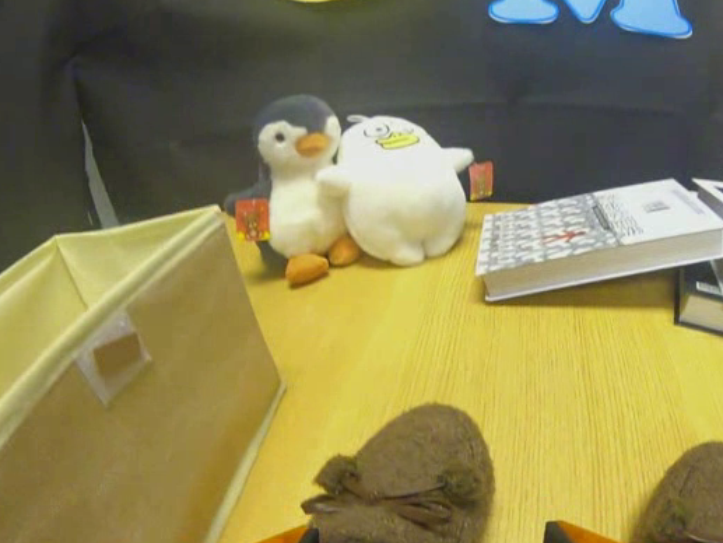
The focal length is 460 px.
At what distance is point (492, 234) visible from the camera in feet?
1.645

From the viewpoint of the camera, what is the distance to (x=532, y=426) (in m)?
0.288

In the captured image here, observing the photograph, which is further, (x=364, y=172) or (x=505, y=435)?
(x=364, y=172)

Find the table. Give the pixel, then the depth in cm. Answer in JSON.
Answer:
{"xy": [586, 393], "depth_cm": 30.3}

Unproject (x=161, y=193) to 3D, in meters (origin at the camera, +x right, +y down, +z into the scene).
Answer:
(-0.461, -0.221, 0.982)

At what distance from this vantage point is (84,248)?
327 millimetres

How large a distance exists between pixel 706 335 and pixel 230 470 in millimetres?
422

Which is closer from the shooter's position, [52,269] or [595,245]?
[52,269]

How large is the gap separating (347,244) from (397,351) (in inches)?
7.91

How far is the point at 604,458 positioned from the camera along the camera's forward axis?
0.808 feet

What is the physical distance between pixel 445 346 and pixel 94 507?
0.307 meters

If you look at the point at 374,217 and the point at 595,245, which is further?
the point at 374,217

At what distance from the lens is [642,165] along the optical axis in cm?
68.2

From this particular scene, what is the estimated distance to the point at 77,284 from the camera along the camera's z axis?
348 millimetres

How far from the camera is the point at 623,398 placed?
0.948ft

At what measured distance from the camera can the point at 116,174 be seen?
984 millimetres

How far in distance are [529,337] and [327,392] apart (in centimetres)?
18.2

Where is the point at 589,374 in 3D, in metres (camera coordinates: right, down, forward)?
(0.179, 0.088, 0.320)
